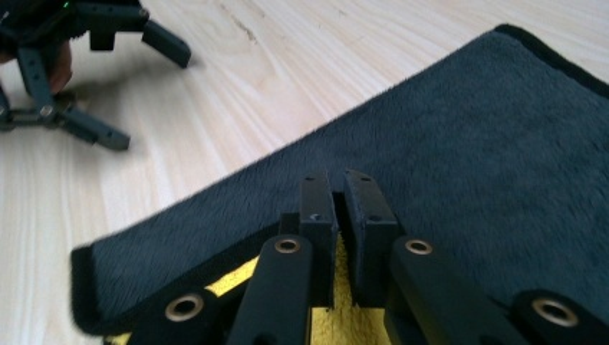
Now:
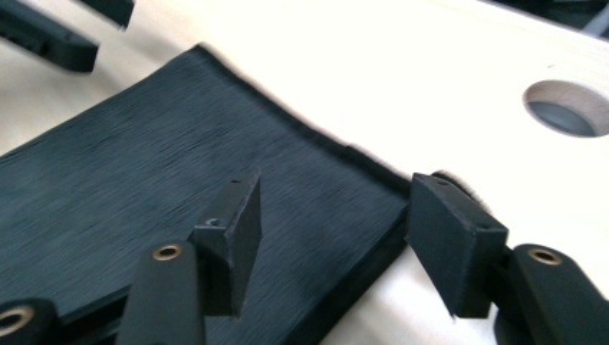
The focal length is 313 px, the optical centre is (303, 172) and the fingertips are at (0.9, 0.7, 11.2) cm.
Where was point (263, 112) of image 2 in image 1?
[606, 101]
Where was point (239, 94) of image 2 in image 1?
[570, 78]
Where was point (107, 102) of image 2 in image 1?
[417, 78]
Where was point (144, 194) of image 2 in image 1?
[485, 173]
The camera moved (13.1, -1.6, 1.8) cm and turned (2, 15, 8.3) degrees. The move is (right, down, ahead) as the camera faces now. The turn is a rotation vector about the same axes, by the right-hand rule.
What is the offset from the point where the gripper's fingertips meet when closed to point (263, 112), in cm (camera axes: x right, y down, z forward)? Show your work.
In image 1: (606, 101)
Lens distortion: small
With the camera's turn undone = (606, 101) rotated by (-2, -15, -8.3) degrees = (466, 94)
Shift in x = 466 - 263 = 203 px
Pixels from centre = 466 - 303 = 163 px
Depth = (focal length * move right - pixels from centre * move ahead) / shift = (313 * 13.1 - 163 * 1.8) / 203 = (4100.3 - 293.4) / 203 = 3806.9 / 203 = 18.8 cm
Right of the camera = (x - centre x) * depth / focal length = (263 - 303) * 18.8 / 313 = -2.4 cm
Down from the camera = (y - centre y) * depth / focal length = (112 - 172) * 18.8 / 313 = -3.6 cm
Offset = (right, down, depth) - fingertips = (-2.4, -3.6, 18.8) - (0.9, 0.7, 11.2) = (-3.3, -4.3, 7.6) cm
Would the fingertips close on that exact spot? no
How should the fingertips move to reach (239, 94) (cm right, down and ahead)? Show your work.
In image 1: (570, 78)
Lens distortion: small
With the camera's turn undone = (570, 78) rotated by (-2, -15, -8.3) degrees = (438, 77)
Shift in x = 438 - 239 = 199 px
Pixels from centre = 438 - 303 = 135 px
Depth = (focal length * move right - pixels from centre * move ahead) / shift = (313 * 13.1 - 135 * 1.8) / 199 = (4100.3 - 243) / 199 = 3857.3 / 199 = 19.4 cm
Right of the camera = (x - centre x) * depth / focal length = (239 - 303) * 19.4 / 313 = -4.0 cm
Down from the camera = (y - centre y) * depth / focal length = (94 - 172) * 19.4 / 313 = -4.8 cm
Offset = (right, down, depth) - fingertips = (-4.0, -4.8, 19.4) - (0.9, 0.7, 11.2) = (-4.9, -5.5, 8.2) cm
Would the fingertips close on that exact spot? no
